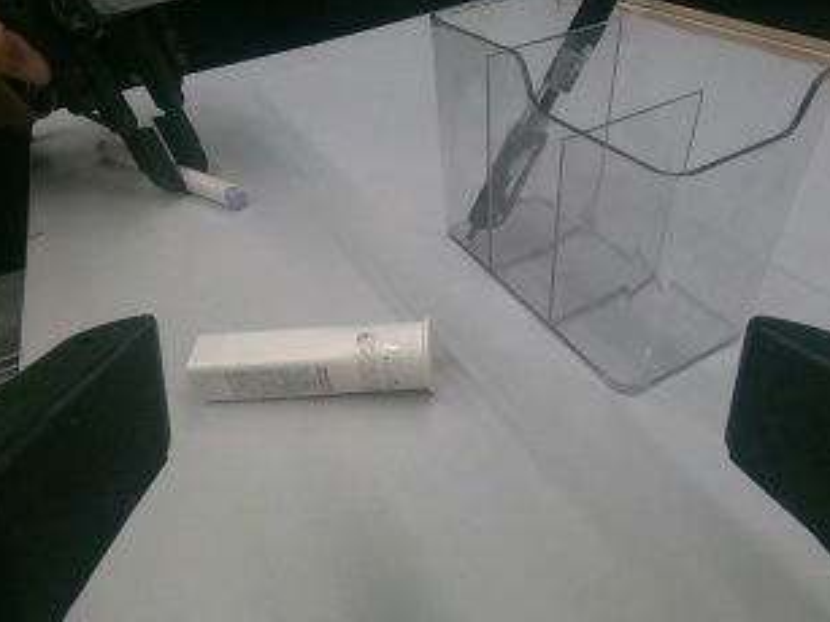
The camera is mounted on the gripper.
The breadth of the white tube seen at x=282, y=363 is about 23 mm.
A ruler laid along the white tube seen at x=282, y=363 would read about 86 mm.
From the look of it, the white tube seen at x=282, y=363 is 206 mm from the camera.
